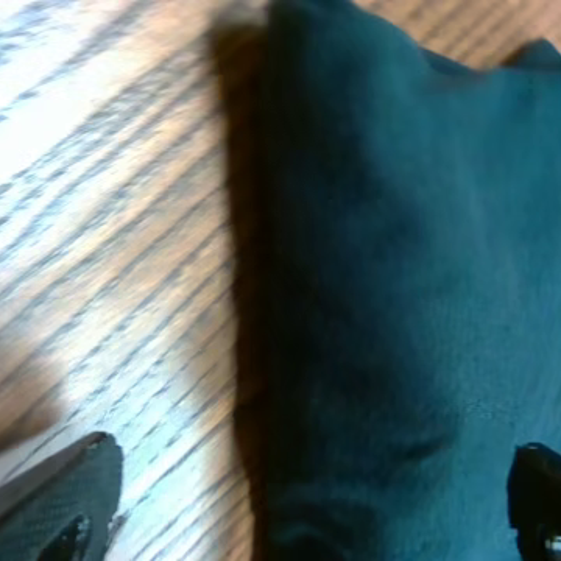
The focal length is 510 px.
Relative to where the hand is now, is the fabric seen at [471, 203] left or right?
right
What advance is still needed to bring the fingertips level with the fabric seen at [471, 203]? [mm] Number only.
49
